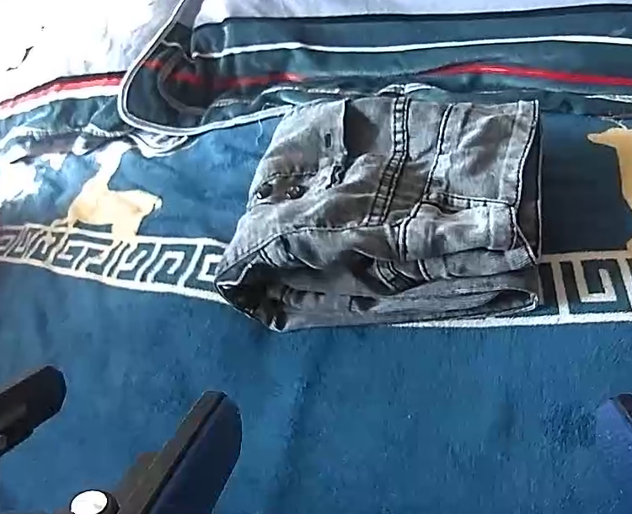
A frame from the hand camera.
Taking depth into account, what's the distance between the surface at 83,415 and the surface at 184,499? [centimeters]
Estimated: 30.2 centimeters.
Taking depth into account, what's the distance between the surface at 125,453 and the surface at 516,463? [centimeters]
Estimated: 24.7 centimeters.
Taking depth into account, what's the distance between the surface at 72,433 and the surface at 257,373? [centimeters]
Estimated: 15.4 centimeters.
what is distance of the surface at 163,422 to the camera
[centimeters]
About 32.6 centimeters.
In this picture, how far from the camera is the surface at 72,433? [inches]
About 13.3 inches.
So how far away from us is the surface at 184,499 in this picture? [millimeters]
That's 94 millimeters.
